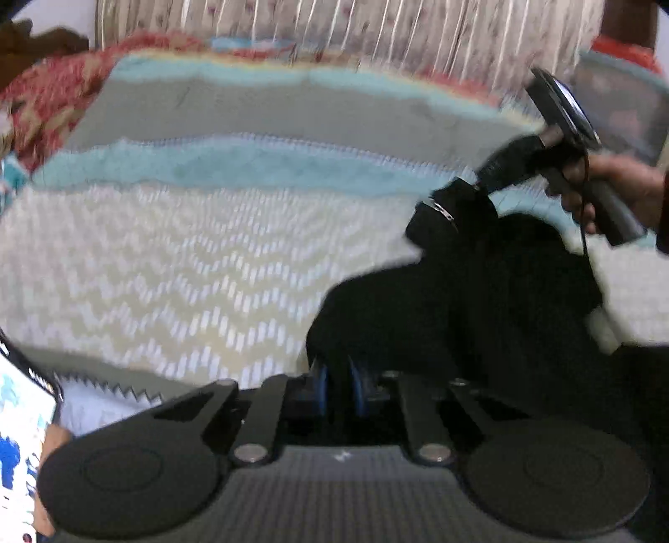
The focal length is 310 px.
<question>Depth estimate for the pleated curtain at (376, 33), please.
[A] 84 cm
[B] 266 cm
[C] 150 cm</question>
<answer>[A]</answer>
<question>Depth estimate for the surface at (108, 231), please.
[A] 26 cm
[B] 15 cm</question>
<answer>[A]</answer>
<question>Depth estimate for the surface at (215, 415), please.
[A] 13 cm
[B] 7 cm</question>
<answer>[B]</answer>
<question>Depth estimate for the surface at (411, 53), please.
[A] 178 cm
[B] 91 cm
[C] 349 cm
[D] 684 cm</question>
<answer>[B]</answer>
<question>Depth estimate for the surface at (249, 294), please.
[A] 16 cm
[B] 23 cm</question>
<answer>[B]</answer>
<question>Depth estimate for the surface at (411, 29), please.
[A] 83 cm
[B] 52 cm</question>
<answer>[A]</answer>
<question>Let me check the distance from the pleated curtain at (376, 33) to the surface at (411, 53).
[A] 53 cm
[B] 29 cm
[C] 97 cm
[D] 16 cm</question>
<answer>[D]</answer>
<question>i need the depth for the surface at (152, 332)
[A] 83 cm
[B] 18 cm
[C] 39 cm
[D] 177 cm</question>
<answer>[B]</answer>
